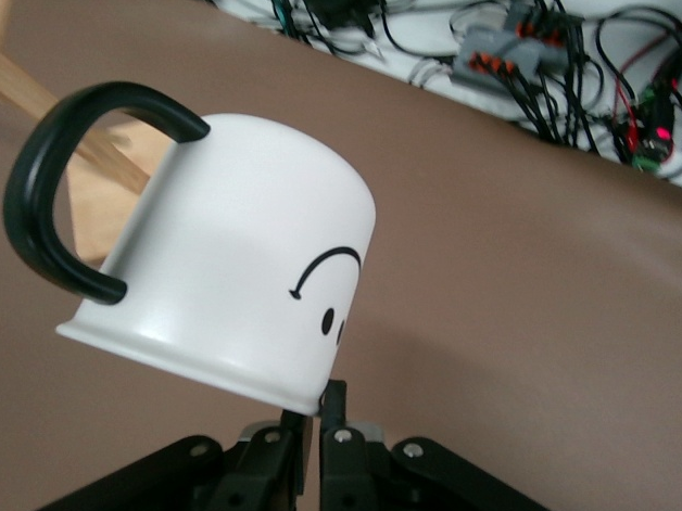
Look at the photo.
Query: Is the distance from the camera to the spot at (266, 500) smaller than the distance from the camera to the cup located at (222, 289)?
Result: yes
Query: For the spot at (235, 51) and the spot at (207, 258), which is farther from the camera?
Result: the spot at (235, 51)
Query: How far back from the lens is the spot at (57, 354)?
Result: 474 mm
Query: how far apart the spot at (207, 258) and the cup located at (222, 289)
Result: 10 mm
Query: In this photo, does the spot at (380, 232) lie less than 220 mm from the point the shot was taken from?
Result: no
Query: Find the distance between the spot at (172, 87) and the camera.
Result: 547 mm
